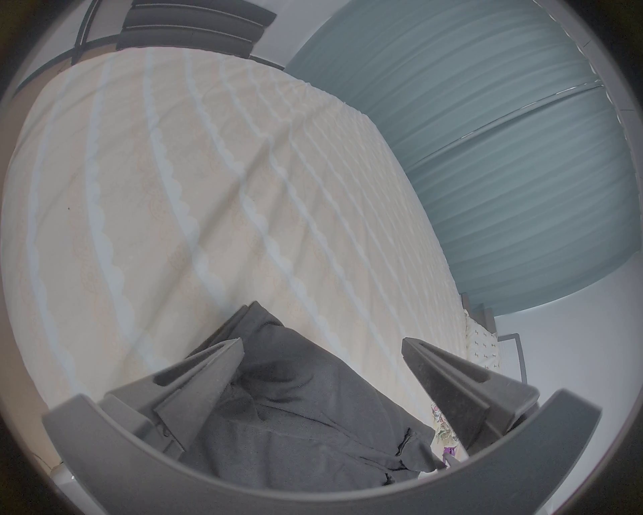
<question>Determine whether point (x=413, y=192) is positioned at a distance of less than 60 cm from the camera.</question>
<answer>No.</answer>
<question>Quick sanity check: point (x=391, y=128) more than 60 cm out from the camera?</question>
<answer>Yes.</answer>
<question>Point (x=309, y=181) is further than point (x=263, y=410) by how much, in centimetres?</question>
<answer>15.3 cm.</answer>
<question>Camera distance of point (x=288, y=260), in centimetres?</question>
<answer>20.2 cm.</answer>
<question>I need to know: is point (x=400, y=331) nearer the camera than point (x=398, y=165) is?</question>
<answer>Yes.</answer>
